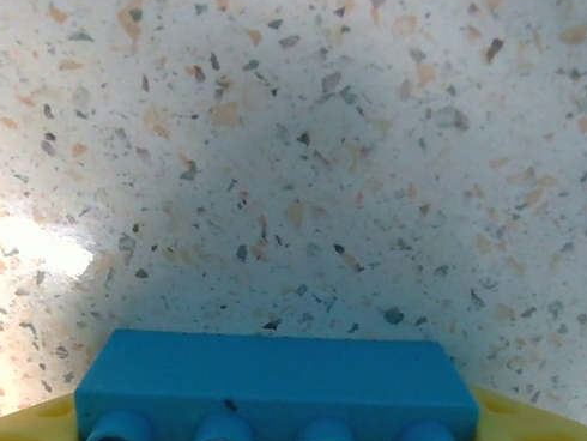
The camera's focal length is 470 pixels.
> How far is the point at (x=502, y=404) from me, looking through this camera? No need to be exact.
8 cm
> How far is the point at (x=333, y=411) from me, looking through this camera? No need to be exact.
7 cm
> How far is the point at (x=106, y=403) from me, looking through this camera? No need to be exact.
7 cm
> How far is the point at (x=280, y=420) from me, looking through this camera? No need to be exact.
7 cm
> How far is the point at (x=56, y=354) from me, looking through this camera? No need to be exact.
9 cm
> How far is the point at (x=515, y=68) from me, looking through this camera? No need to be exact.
8 cm
